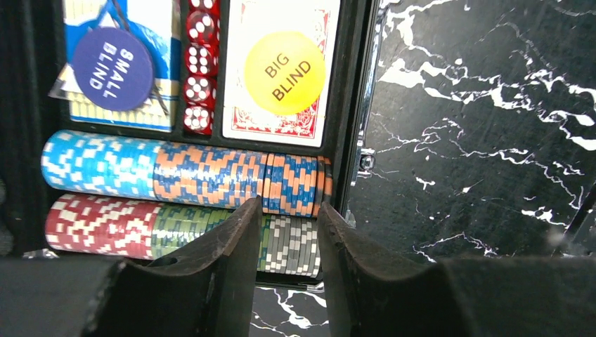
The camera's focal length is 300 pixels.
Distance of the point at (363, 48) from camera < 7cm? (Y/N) N
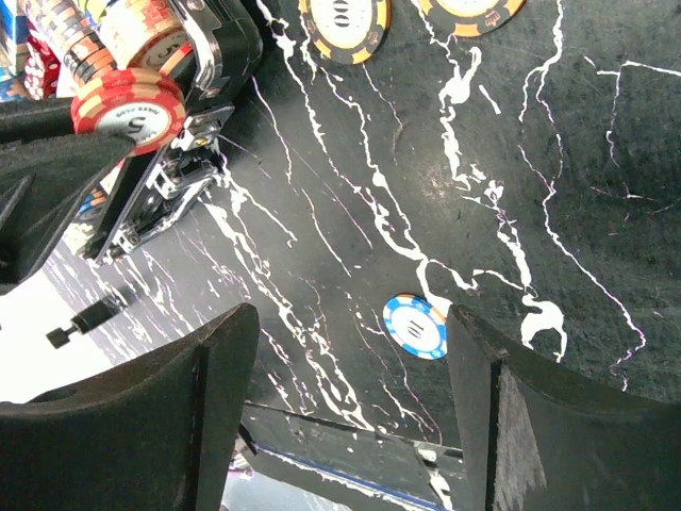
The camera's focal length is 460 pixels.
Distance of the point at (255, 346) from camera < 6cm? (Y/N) N
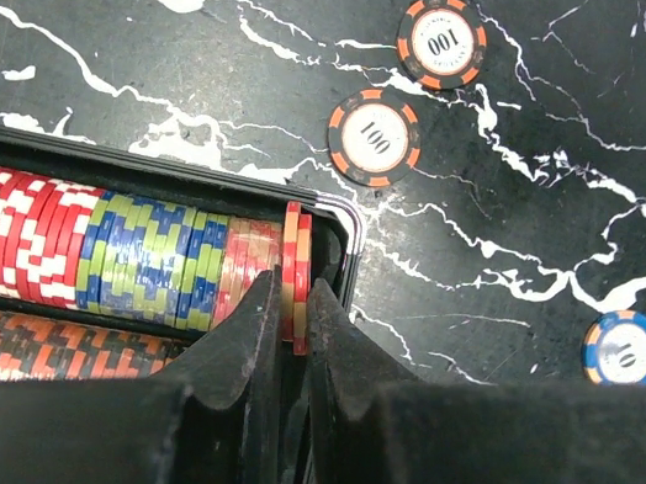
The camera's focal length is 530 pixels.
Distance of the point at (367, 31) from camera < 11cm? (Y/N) N
